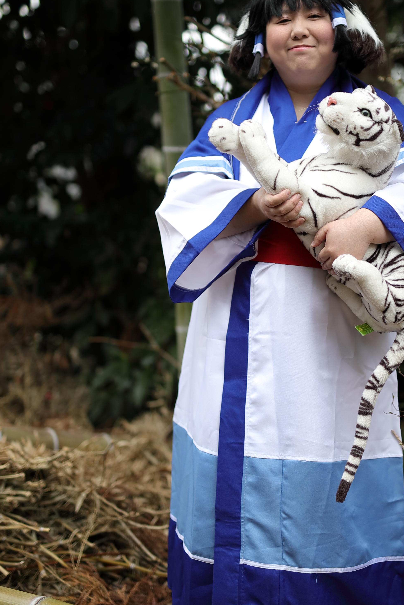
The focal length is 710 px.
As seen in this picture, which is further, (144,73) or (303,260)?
(144,73)

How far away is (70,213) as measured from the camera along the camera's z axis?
3987mm

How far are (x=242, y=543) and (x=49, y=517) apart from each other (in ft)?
3.20

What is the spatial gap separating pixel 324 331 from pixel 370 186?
1.13 feet

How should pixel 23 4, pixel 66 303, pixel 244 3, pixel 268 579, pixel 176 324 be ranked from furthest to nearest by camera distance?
pixel 66 303
pixel 23 4
pixel 176 324
pixel 244 3
pixel 268 579

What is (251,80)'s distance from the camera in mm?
2220

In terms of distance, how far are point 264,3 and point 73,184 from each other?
2692 mm

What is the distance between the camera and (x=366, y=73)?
278 centimetres

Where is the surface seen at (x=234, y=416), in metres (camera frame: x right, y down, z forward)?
(0.08, 0.26, 1.63)

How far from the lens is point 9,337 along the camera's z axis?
3973mm

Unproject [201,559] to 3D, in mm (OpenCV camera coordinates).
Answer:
(0, 609, 1697)

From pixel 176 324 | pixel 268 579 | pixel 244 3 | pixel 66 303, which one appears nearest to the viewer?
pixel 268 579

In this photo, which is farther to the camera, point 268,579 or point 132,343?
point 132,343

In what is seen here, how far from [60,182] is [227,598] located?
3027mm

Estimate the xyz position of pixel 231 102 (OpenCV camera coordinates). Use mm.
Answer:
(76, -524, 1829)

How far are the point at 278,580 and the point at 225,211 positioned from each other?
838mm

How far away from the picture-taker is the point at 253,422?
162 centimetres

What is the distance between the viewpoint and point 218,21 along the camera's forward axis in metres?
3.08

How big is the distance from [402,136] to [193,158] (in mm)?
500

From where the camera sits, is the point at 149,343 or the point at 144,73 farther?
the point at 149,343

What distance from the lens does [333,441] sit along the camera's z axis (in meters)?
1.60

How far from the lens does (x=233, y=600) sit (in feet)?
5.31

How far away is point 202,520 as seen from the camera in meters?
1.69
